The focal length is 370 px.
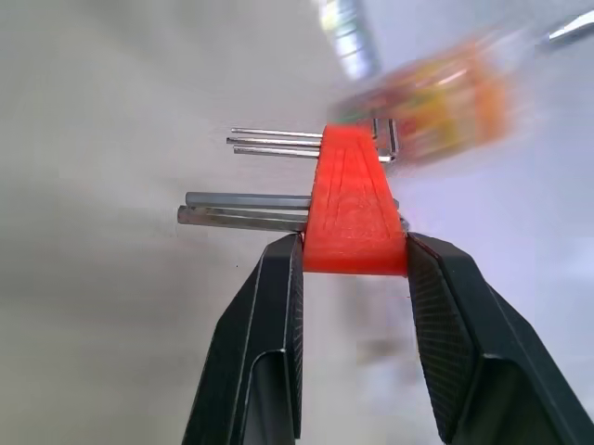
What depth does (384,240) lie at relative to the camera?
0.095 m

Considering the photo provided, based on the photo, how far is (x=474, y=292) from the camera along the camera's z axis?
0.067m

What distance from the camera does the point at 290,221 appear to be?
0.106 metres

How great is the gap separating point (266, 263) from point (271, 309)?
0.48 inches

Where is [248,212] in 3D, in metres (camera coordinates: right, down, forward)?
(-0.013, -0.003, 0.109)

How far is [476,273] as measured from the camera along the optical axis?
72 millimetres

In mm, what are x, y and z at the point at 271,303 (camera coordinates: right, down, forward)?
(-4, 15, 69)

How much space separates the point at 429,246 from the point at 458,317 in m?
0.022

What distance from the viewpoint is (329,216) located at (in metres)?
0.101

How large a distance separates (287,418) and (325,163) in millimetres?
75

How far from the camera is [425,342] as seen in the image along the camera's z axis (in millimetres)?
78

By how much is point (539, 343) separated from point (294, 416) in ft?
0.148

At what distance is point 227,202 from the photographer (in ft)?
0.353

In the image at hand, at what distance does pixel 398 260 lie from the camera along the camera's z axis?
0.092 metres

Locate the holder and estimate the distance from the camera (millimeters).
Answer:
(355, 218), 101 millimeters

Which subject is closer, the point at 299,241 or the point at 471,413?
the point at 471,413

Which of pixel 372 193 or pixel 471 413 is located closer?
pixel 471 413

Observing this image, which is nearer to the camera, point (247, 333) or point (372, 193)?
point (247, 333)
